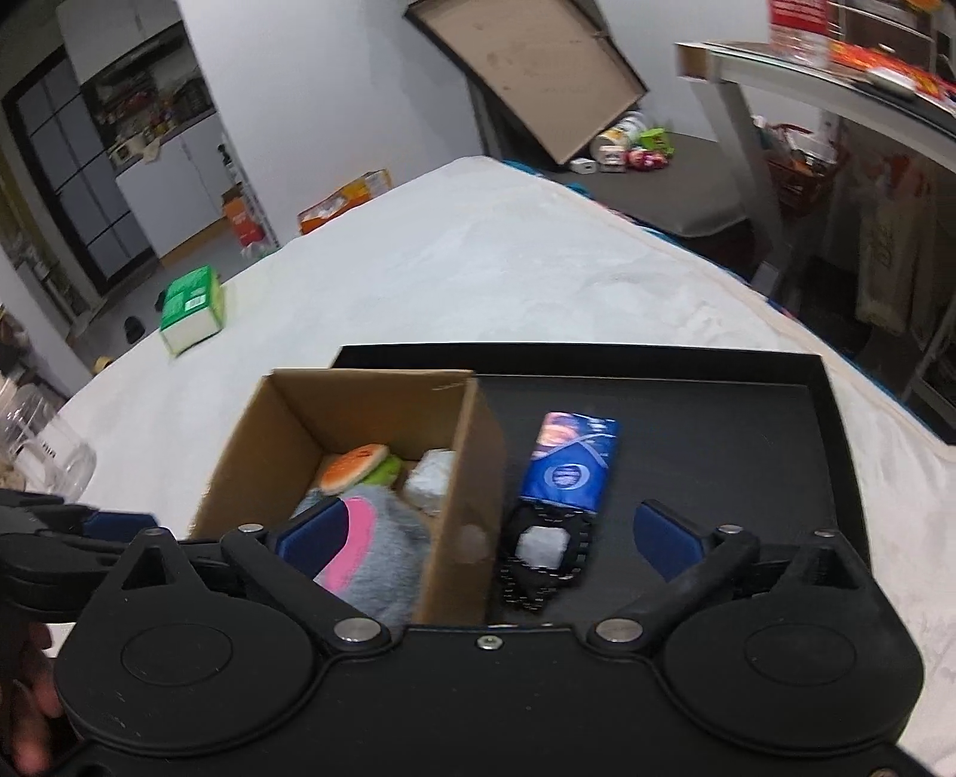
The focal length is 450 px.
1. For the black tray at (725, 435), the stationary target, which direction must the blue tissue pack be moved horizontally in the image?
right
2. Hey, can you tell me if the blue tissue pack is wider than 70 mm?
no
